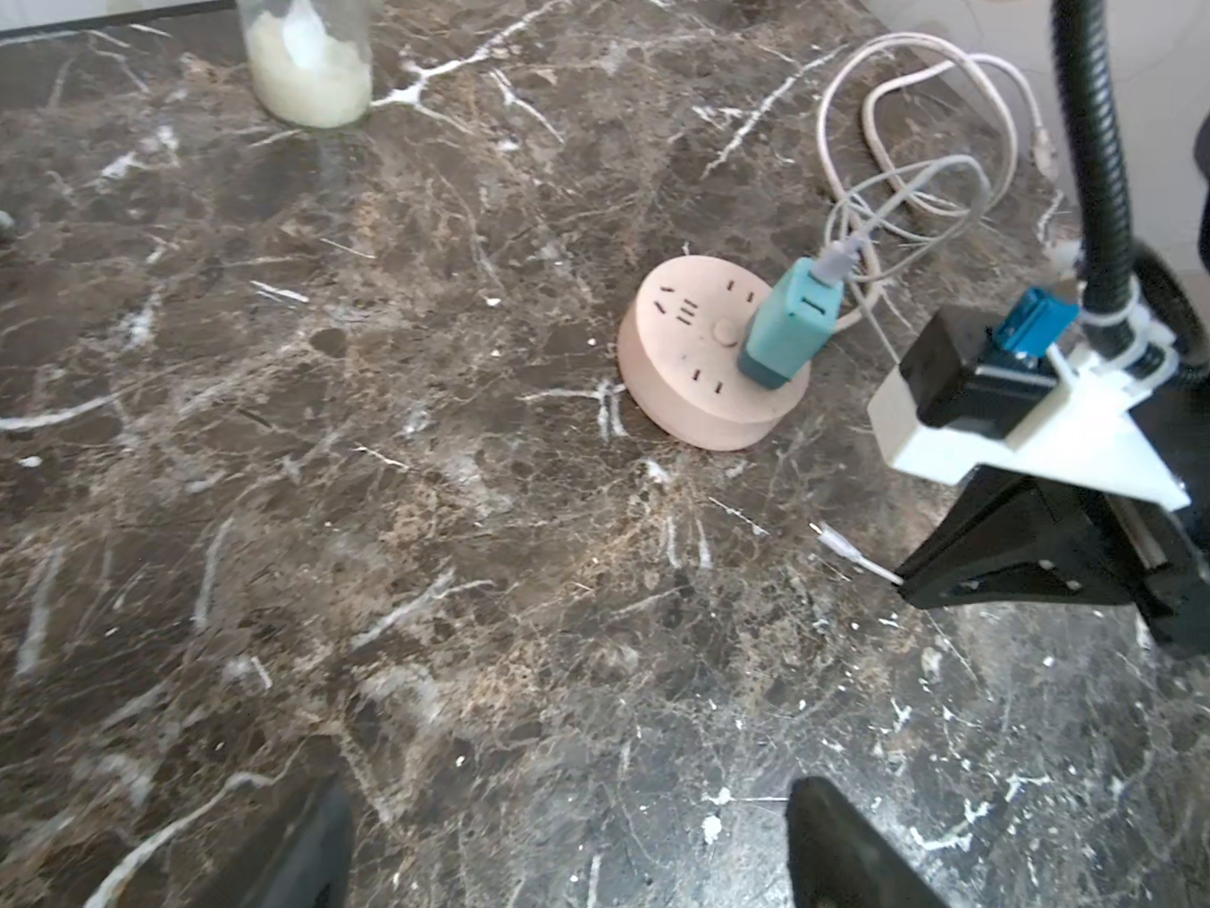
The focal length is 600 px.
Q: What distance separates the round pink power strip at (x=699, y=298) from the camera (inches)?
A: 12.7 inches
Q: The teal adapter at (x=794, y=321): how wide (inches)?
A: 1.3 inches
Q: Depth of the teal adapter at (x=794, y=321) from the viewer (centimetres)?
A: 27.2 centimetres
